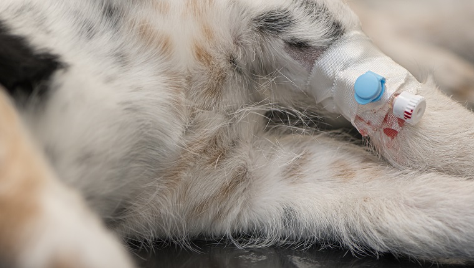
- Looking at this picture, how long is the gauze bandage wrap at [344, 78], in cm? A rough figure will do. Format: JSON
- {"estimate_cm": 4}
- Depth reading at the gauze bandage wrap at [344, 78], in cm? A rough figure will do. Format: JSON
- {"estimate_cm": 26}
